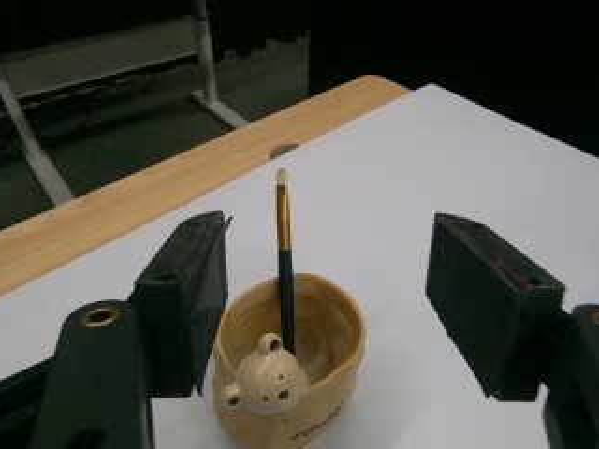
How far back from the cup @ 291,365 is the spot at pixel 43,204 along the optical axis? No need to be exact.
Along the optical axis, the spot at pixel 43,204 is offset behind the cup @ 291,365 by 118 centimeters.
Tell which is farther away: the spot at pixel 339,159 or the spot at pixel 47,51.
In this photo, of the spot at pixel 339,159 and the spot at pixel 47,51, the more distant one is the spot at pixel 47,51.
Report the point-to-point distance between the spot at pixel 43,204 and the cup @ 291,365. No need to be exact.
From the spot at pixel 43,204 to the cup @ 291,365 it is 147 centimeters.
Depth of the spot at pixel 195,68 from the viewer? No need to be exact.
The photo places the spot at pixel 195,68 at a depth of 209 centimeters.
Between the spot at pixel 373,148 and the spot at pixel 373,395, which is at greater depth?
Of the spot at pixel 373,148 and the spot at pixel 373,395, the one with the larger depth is the spot at pixel 373,148.
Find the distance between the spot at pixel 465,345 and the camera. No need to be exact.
The camera is separated from the spot at pixel 465,345 by 9 centimeters.
